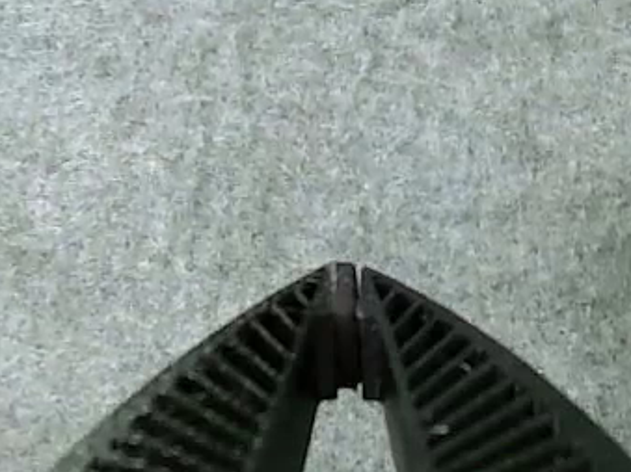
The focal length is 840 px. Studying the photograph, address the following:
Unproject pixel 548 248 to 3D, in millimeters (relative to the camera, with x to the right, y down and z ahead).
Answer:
(57, 3, 206)

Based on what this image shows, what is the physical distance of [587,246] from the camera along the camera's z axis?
0.667 ft

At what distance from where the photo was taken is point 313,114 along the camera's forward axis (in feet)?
0.752

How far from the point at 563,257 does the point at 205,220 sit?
94mm

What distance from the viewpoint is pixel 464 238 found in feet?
0.694

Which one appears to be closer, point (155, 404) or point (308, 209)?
point (155, 404)

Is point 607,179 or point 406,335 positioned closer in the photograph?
point 406,335

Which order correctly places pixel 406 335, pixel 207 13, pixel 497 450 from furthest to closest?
pixel 207 13
pixel 406 335
pixel 497 450

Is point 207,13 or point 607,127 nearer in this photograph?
point 607,127

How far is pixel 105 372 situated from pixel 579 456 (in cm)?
16.3

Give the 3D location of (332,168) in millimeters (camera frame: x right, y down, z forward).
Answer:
(4, -18, 224)

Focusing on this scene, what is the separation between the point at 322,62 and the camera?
23.2 cm

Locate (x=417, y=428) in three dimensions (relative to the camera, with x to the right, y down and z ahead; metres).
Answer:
(0.011, 0.021, 0.097)

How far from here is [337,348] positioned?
0.414 ft

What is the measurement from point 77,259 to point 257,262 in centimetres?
5.1

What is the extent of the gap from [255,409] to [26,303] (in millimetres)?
153

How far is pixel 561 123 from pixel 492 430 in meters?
0.133

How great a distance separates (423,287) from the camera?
0.212 m

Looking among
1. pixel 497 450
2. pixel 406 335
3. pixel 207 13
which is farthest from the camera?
pixel 207 13

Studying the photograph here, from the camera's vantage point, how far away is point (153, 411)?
100mm

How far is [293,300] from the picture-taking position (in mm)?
126

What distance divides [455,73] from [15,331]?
13.6cm

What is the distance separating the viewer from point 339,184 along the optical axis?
223mm
